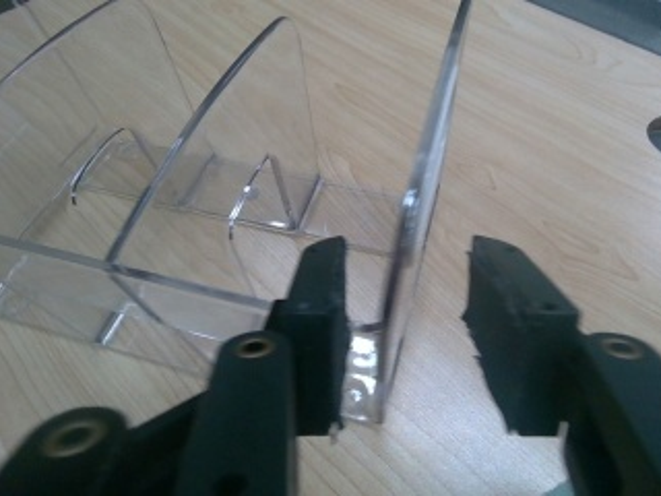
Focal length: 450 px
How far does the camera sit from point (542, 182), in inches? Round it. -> 11 in.
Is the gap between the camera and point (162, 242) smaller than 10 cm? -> No.
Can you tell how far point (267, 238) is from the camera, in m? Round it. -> 0.28 m.
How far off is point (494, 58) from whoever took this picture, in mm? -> 366 mm.
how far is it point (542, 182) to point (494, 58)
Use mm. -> 139 mm.
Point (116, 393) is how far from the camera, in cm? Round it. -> 24 cm.
